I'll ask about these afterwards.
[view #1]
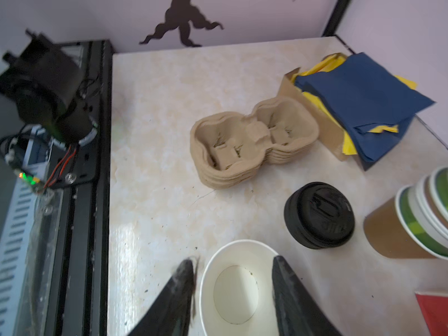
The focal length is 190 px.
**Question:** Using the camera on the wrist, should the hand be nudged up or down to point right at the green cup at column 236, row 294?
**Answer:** Pointing the TCP at the green cup at column 236, row 294 means moving it in the image down.

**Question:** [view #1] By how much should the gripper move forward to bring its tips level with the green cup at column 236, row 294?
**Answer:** Along the tool axis, the green cup at column 236, row 294 sits beyond the tool tip by 89mm.

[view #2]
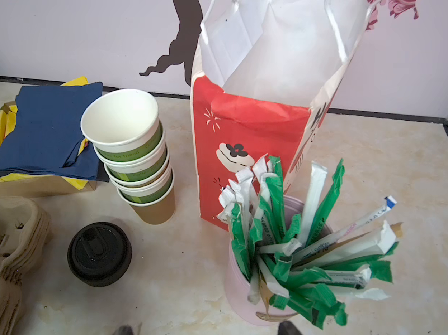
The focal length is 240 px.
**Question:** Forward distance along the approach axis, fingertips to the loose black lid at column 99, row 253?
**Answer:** Along where the gripper points, the separation between its tips and the loose black lid at column 99, row 253 is 223mm.

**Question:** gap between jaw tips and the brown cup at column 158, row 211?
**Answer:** The distance separating the brown cup at column 158, row 211 from the fingertips is 286mm.

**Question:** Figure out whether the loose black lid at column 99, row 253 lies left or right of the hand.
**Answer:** Measured against the claw, the loose black lid at column 99, row 253 lies left.

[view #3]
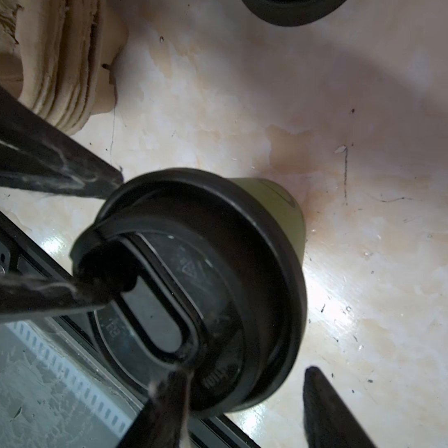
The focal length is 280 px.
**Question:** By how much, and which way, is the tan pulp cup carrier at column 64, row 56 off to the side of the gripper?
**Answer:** The lateral shift required before the jaws line up with the tan pulp cup carrier at column 64, row 56 is 93mm left.

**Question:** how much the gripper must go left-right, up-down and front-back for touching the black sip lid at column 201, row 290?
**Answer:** Getting the fingertips onto the black sip lid at column 201, row 290 requires moving 11mm left, 34mm up and 4mm forward.

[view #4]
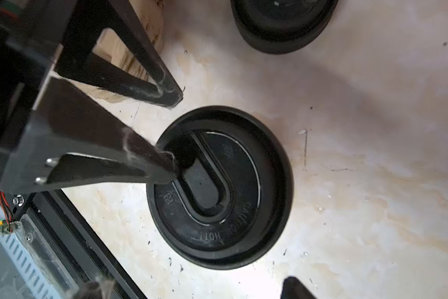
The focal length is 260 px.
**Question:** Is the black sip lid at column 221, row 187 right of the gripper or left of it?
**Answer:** Horizontally, the black sip lid at column 221, row 187 is offset from the gripper to the right.

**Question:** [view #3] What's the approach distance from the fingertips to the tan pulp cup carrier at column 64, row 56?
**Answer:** The remaining forward travel before the fingers are even with the tan pulp cup carrier at column 64, row 56 is 110mm.

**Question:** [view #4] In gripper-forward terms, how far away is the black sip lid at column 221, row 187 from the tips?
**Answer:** The approach depth from the fingertips to the black sip lid at column 221, row 187 is about 51mm.

